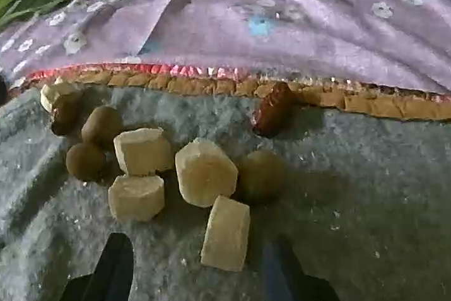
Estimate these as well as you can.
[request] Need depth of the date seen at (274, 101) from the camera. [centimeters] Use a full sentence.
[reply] The estimated depth of the date seen at (274, 101) from the camera is 20.3 centimeters.
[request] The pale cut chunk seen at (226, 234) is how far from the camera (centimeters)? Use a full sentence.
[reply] Seen from the camera, the pale cut chunk seen at (226, 234) lies at a depth of 14.9 centimeters.
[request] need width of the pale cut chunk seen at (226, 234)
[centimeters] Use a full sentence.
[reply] The pale cut chunk seen at (226, 234) is roughly 1.7 centimeters across.
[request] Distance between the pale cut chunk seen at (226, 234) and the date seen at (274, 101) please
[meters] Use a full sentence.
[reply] The straight-line distance between the pale cut chunk seen at (226, 234) and the date seen at (274, 101) is 0.085 meters.
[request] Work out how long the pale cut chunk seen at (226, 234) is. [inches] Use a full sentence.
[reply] The longest side of the pale cut chunk seen at (226, 234) is approximately 1.1 inches.
